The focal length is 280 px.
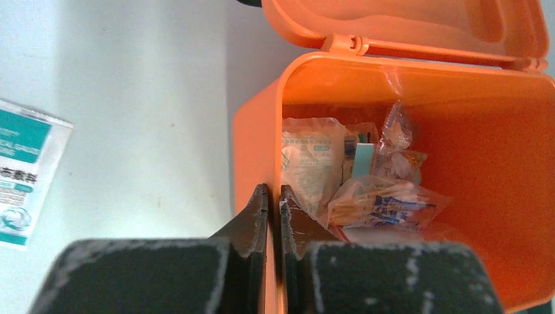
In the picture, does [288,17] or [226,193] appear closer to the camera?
[288,17]

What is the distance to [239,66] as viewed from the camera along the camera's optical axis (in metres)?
0.259

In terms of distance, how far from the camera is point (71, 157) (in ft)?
0.719

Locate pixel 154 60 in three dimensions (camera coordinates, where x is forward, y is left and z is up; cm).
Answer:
(23.7, 10.6, 8.2)

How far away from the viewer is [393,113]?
9.75 inches

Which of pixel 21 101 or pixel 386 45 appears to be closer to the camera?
pixel 386 45

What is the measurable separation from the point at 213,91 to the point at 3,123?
0.505 ft

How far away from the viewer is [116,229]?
0.752 ft

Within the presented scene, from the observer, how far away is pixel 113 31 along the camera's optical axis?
227 millimetres

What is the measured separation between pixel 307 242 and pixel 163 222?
198mm

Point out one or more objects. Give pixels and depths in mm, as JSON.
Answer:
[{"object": "orange wall", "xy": [252, 150], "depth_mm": 166}]

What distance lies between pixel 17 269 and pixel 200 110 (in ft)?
0.598

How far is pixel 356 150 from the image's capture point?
23.9cm

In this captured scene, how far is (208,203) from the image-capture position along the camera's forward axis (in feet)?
0.826

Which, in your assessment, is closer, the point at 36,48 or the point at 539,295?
the point at 539,295

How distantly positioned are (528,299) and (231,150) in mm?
245

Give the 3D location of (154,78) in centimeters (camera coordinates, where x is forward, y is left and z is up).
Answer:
(23.7, 10.6, 6.7)

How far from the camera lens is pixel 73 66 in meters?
0.219
